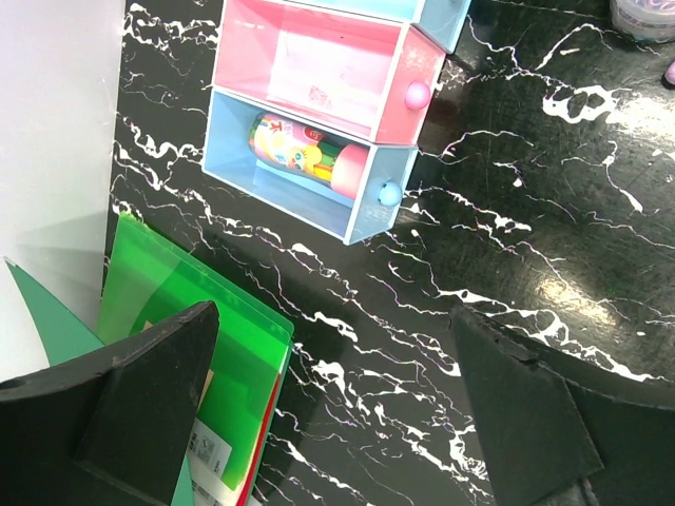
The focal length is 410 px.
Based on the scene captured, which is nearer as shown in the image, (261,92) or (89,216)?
(261,92)

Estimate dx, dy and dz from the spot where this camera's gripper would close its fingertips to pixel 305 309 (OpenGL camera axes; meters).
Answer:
(-0.033, -0.036, -0.280)

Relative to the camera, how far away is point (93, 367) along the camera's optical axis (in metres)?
0.083

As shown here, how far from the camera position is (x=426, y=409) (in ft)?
1.230

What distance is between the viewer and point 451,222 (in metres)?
0.334

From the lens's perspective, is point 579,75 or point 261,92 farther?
point 261,92

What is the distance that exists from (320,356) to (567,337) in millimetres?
233

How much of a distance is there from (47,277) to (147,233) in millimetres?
155

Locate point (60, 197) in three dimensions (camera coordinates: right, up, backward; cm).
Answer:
(-36.1, 7.7, -52.7)

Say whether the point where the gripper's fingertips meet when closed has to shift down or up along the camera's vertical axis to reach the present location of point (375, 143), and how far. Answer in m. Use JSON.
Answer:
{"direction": "up", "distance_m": 0.097}

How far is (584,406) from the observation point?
7.0cm

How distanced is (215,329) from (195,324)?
0.025 metres

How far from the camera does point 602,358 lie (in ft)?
0.962

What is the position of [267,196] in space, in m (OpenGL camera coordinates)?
(-0.061, 0.051, -0.349)

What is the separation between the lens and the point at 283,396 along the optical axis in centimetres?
46.8

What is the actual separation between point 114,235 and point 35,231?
97 mm

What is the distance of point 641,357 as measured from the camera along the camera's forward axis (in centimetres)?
28.0

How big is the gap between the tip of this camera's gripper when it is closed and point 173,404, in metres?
0.061

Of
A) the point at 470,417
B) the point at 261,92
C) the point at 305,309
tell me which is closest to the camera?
the point at 470,417

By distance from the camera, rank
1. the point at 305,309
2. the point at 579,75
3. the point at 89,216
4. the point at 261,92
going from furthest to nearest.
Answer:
the point at 89,216, the point at 305,309, the point at 261,92, the point at 579,75

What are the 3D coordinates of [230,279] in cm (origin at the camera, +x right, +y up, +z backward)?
(-12.7, -2.7, -48.1)

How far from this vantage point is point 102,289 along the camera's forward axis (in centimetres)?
63.7

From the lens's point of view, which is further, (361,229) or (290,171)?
(290,171)

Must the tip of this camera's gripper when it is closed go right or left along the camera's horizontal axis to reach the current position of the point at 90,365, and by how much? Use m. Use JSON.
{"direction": "left", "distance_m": 0.050}

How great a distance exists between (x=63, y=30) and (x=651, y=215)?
1.943ft

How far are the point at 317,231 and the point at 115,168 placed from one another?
1.127 ft

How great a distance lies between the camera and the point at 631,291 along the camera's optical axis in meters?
0.277
